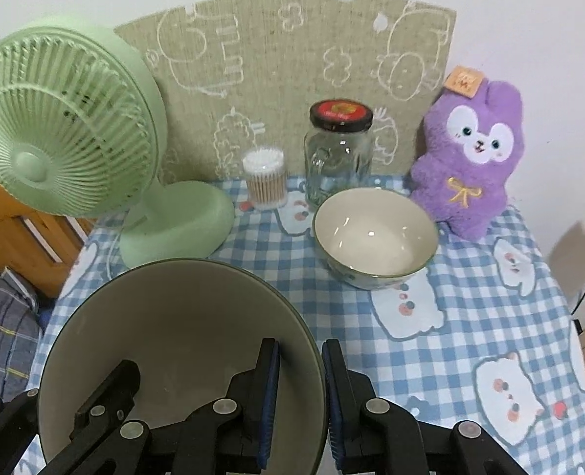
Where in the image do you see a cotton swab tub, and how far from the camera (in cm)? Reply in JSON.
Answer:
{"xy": [265, 179], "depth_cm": 37.4}

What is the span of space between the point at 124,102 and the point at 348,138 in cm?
22.7

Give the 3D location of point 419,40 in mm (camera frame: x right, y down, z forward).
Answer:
(155, -254, 295)

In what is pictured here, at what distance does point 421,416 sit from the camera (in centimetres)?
22.0

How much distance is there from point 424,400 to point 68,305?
0.445 meters

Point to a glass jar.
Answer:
(340, 152)

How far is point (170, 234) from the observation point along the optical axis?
367 millimetres

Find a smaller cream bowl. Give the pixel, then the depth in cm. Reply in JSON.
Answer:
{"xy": [374, 240], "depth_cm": 33.2}

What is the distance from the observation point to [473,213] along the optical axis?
33.2 centimetres

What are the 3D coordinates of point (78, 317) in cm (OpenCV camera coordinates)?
(-10.1, 3.4, 11.2)

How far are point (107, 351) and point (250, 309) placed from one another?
0.258 ft

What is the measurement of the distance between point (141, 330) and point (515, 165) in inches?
16.63

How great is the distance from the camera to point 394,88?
0.350 meters

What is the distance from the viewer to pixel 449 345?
265 mm

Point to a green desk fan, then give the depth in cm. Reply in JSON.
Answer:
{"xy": [71, 133], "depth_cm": 15.9}

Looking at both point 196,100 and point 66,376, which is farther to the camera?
point 196,100

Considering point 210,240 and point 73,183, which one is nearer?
point 73,183

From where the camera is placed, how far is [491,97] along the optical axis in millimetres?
291

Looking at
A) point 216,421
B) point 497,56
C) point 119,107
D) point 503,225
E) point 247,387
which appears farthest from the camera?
point 503,225

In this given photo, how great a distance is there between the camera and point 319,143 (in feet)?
1.074

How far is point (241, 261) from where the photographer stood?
1.168 feet

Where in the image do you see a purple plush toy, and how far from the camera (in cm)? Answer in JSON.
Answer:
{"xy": [467, 167], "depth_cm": 31.0}
